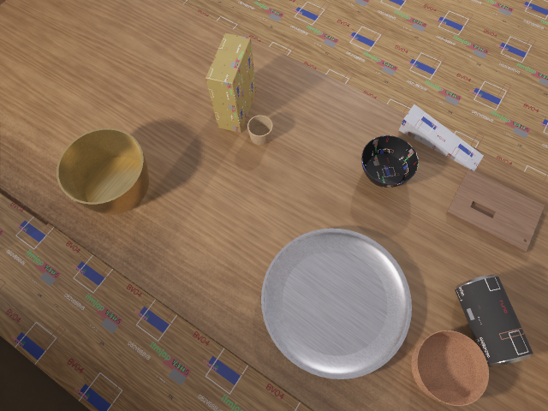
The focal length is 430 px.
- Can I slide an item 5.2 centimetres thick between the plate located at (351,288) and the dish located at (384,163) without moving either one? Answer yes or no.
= Yes.
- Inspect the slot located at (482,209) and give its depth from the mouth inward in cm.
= 0.7
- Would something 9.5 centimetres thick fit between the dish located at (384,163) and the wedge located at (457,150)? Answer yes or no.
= No.
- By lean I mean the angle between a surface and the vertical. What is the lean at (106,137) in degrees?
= 6
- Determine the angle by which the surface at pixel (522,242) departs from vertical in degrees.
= 89
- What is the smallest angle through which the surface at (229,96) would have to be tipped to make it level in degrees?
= 90
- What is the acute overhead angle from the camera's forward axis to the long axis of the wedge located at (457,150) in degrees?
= 51
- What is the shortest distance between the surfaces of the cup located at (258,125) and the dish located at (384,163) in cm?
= 16.8
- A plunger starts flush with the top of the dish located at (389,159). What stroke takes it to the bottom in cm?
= 3.9
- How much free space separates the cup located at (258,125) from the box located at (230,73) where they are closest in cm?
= 1.6
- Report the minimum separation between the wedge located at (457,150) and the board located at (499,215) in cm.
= 0.7
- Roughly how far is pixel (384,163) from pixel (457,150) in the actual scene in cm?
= 13.7
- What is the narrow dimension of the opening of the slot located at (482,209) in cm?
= 1.4
